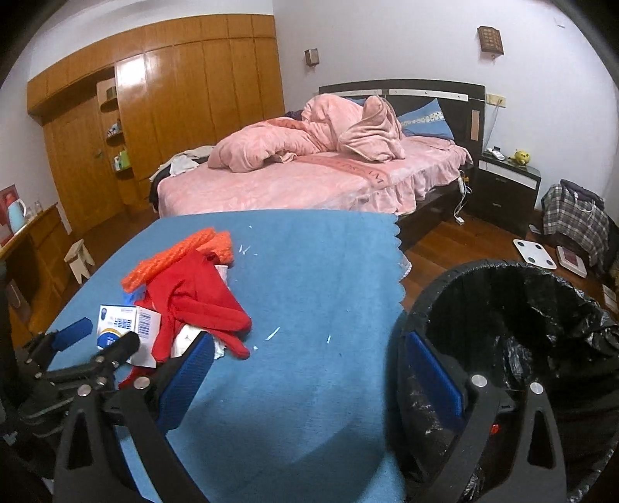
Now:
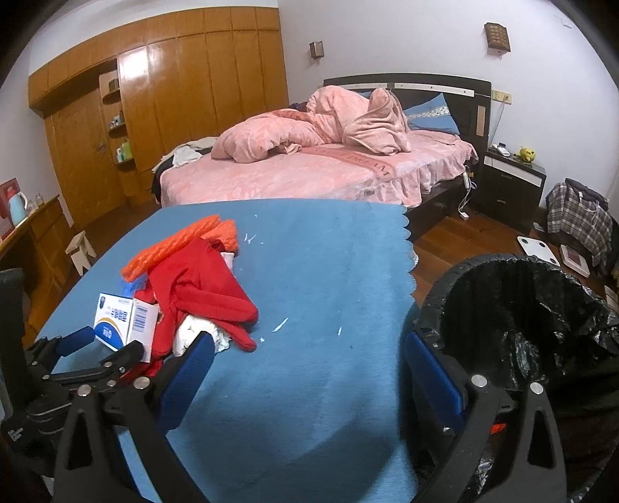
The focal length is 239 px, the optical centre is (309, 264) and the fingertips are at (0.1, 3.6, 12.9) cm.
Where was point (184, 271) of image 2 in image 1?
[181, 282]
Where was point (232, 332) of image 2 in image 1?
[227, 341]
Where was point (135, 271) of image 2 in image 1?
[135, 282]
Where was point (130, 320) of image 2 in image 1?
[135, 327]
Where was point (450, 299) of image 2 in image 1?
[436, 307]
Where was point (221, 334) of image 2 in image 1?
[216, 343]
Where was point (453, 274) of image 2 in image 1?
[441, 282]
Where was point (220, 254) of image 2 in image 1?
[215, 266]
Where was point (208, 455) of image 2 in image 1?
[207, 455]
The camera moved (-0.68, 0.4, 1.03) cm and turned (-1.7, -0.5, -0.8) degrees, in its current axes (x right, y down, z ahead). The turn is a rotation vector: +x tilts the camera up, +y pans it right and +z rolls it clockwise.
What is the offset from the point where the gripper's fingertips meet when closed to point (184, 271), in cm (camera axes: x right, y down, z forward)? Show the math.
Match in image 1: (181, 282)
Lens distortion: too large to triangulate
Depth by eye ≈ 20.5 cm
Right of the camera ≈ -11.9 cm
Down from the camera ≈ 0.6 cm
From the fingertips = (right, down, depth) - fingertips = (-11.9, 0.6, 20.5) - (0.1, 3.6, 12.9) = (-12.0, -3.0, 7.6) cm
Would closing now pinch that exact spot? no
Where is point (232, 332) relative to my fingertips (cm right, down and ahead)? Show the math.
Match in image 1: (227, 341)
Lens distortion: small
Without the rotation = (227, 341) rotated by (1.7, 0.5, 0.8) degrees = (229, 332)
Parallax in x = 229 - 232 = -3 px, too small to triangulate
Depth by eye ≈ 19.0 cm
Right of the camera ≈ -6.6 cm
Down from the camera ≈ 5.8 cm
From the fingertips = (right, down, depth) - fingertips = (-6.6, 5.8, 19.0) - (0.1, 3.6, 12.9) = (-6.7, 2.2, 6.1) cm
Would closing now pinch that exact spot? no
